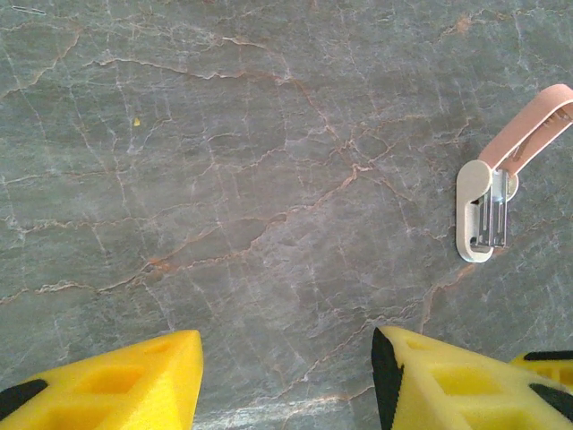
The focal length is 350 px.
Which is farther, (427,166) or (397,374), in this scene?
(427,166)

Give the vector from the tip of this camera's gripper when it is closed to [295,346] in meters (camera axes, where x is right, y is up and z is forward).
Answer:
(0.006, -0.035, 0.095)

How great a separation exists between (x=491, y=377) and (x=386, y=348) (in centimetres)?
2.2

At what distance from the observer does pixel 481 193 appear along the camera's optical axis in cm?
22.3

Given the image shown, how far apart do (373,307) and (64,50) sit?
0.208 m

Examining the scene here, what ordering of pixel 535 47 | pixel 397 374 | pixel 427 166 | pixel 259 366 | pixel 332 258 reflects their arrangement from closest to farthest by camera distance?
1. pixel 397 374
2. pixel 259 366
3. pixel 332 258
4. pixel 427 166
5. pixel 535 47

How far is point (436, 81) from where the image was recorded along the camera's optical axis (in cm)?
24.4

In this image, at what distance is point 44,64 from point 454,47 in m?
0.257

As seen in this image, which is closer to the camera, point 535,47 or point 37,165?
point 37,165

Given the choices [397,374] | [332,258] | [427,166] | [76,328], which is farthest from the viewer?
[427,166]

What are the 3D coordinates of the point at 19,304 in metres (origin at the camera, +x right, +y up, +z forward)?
(-0.110, -0.037, 0.145)

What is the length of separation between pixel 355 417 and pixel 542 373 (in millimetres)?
107

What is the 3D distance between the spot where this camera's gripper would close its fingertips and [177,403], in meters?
0.030

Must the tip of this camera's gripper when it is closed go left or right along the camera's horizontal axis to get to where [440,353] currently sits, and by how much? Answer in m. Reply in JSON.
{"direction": "right", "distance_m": 0.032}

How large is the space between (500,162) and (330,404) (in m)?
0.176

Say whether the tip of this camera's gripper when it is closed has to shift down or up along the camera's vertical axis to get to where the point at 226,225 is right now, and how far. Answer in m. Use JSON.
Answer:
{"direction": "up", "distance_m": 0.030}

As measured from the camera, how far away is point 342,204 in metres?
0.207

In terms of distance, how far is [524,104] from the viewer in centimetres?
27.7

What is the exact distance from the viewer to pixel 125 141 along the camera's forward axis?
16.6cm

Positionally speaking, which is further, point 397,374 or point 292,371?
point 292,371

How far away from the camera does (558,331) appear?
26.7 cm

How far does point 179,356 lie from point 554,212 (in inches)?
12.41

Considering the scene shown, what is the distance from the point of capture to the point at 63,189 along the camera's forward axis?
0.508 ft

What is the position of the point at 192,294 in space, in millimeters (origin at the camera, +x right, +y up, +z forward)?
(-44, -38, 171)

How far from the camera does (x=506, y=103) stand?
269 millimetres

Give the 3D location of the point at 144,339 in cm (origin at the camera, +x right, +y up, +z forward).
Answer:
(-6.3, -5.7, 16.2)

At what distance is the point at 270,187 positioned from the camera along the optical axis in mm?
191
